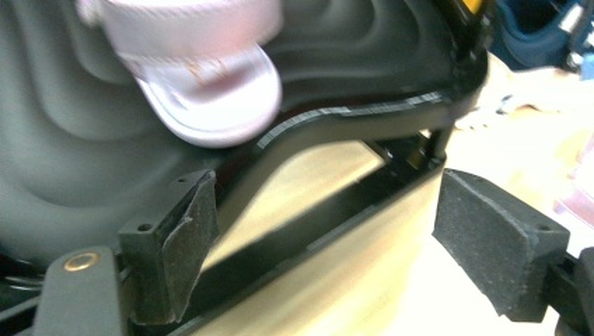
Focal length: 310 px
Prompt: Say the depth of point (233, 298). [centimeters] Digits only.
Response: 19.1

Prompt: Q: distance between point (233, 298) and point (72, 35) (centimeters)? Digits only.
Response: 16.7

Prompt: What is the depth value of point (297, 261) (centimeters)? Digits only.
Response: 20.8

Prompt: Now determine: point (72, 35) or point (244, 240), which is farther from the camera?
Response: point (244, 240)

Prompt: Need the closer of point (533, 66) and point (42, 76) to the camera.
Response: point (42, 76)

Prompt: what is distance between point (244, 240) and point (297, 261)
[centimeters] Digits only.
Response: 4.3

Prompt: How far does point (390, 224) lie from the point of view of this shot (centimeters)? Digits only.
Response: 22.4

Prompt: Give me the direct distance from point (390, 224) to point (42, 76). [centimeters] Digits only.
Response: 22.1

